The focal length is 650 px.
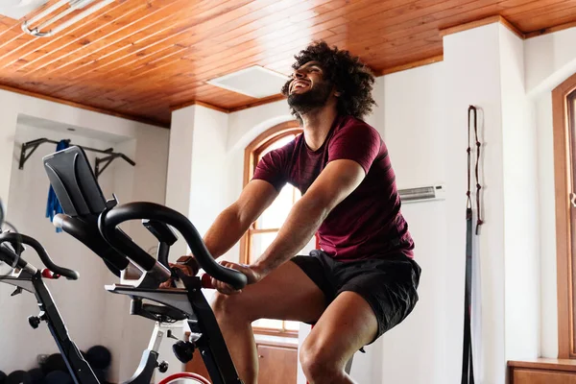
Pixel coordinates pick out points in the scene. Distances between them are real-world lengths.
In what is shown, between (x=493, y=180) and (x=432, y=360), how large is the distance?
1.23m

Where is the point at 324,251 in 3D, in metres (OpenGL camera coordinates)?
(0.12, -0.19, -2.14)

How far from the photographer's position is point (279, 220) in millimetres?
5539

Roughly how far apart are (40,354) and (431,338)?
364cm

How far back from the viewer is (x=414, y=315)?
426cm

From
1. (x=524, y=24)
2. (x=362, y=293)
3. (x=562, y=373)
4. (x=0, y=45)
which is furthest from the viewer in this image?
(x=0, y=45)

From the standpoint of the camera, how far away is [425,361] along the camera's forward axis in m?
4.15

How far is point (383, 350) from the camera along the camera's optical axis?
4.35 metres

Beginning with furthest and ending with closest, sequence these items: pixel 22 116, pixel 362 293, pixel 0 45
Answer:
pixel 22 116
pixel 0 45
pixel 362 293

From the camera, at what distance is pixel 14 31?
4504 mm

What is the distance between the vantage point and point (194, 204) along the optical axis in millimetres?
5695

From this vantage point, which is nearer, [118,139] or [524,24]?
[524,24]

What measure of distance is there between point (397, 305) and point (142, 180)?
16.2 ft

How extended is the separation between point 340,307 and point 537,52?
292 centimetres

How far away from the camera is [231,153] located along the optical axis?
5.99 meters

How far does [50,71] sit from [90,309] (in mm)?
2373

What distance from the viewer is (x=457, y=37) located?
4.03 meters

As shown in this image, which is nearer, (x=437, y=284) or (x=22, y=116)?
(x=437, y=284)

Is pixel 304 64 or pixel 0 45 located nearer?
pixel 304 64

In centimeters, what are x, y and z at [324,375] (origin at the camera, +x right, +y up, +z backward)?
(9, -46, -163)

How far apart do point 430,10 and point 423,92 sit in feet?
2.50

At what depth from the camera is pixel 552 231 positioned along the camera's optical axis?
3.94 metres

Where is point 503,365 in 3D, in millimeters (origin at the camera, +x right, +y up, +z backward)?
(1173, -943, -3535)
